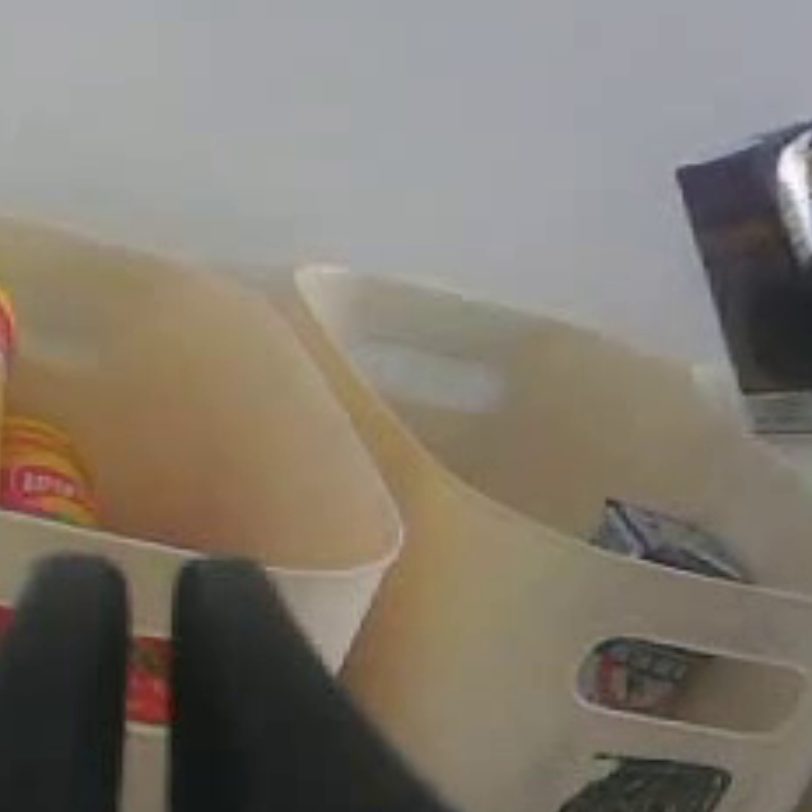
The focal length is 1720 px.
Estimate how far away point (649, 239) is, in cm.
73.0
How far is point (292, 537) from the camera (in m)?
0.524
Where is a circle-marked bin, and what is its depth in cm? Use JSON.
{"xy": [505, 418], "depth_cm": 74.1}
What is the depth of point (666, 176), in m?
0.719
